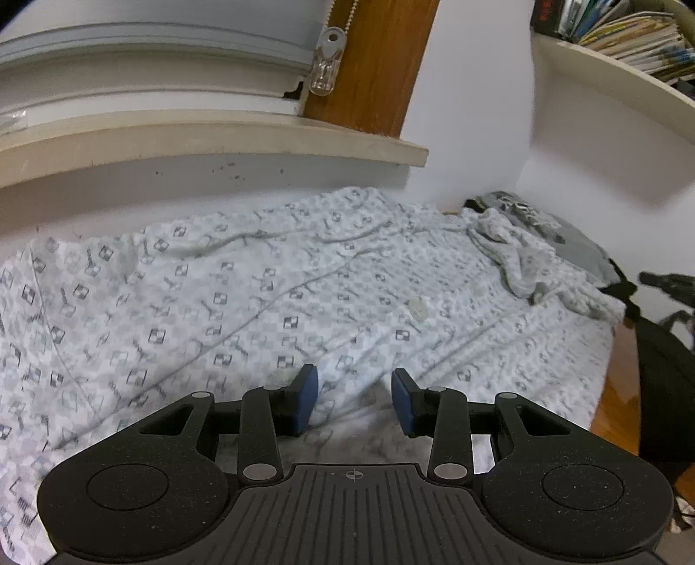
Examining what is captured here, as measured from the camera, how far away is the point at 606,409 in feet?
0.673

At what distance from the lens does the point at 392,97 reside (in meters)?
0.335

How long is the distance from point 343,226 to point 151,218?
190 mm

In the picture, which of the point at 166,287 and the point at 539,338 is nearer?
the point at 166,287

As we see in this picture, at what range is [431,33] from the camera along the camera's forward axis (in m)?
0.322

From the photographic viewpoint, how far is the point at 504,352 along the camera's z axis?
236 mm

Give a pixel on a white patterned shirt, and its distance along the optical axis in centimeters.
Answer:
(260, 296), 21.4 centimeters

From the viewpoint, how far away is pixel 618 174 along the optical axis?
22.94 inches

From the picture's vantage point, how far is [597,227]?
66.7cm

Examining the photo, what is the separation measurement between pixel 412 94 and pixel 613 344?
1.367 feet

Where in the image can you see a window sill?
[216, 134]

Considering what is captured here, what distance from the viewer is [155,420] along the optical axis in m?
0.074

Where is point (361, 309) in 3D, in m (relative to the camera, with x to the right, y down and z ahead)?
(0.005, 0.012, 0.232)

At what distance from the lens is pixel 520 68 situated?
1.630 feet

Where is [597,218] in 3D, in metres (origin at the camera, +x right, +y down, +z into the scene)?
(0.642, -0.198, 0.661)

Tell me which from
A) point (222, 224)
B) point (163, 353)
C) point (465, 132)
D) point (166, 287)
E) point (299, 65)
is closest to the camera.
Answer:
point (163, 353)

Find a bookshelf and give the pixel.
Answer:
[630,52]

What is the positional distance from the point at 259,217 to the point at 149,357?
173 millimetres

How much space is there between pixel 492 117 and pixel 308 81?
0.387m

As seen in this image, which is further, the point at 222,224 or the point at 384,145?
the point at 384,145

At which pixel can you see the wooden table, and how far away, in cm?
(617, 408), 20.8 cm
